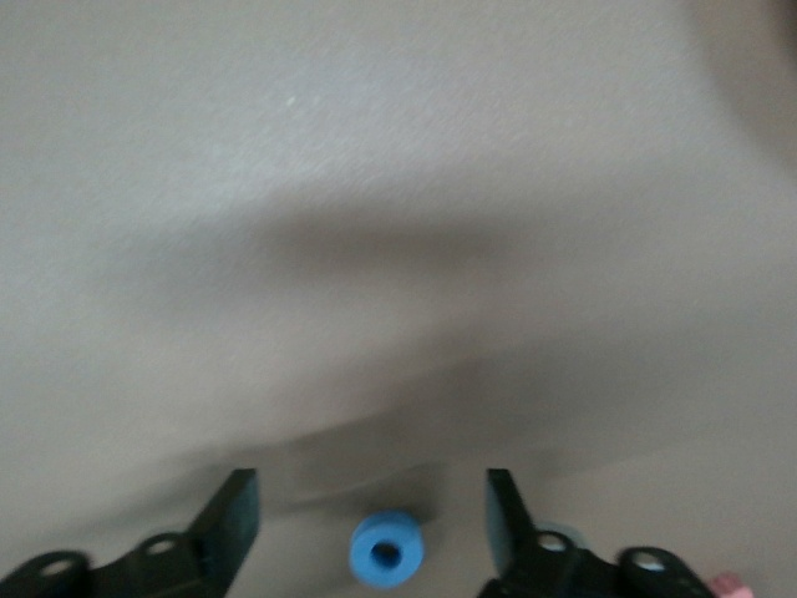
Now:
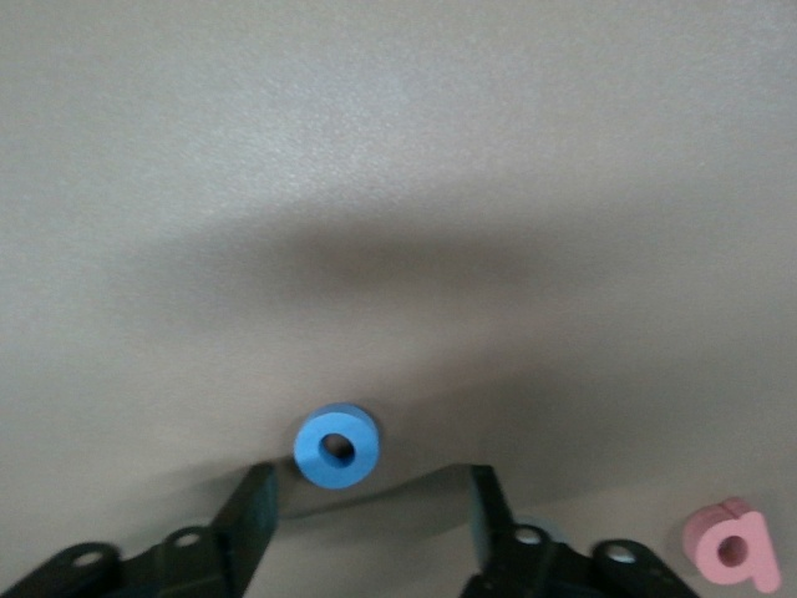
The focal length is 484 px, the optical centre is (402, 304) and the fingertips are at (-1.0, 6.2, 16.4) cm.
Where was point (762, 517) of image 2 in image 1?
[751, 592]
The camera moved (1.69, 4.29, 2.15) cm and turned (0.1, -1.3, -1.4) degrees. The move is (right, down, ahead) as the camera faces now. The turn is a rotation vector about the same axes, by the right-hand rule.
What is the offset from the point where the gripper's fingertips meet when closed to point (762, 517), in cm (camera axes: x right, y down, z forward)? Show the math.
Match in image 1: (751, 592)
Lens distortion: small
With the camera's turn undone = (751, 592) rotated by (-0.1, 1.3, 1.4) degrees = (761, 607)
Parallax in y = 607 - 517 = 90 px
Pixels from centre = 607 - 304 = 303 px
Depth = (focal length * move down - pixels from centre * move ahead) / parallax = (484 * 4.29 - 303 * 2.15) / 90 = (2076.36 - 651.45) / 90 = 1424.91 / 90 = 15.8 cm
Right of the camera: about 11.9 cm
Down from the camera: about 7.1 cm
Offset = (right, down, depth) - fingertips = (11.9, 7.1, 15.8) - (-1.0, 6.2, 16.4) = (12.9, 0.9, -0.6) cm
Between the fingers? no
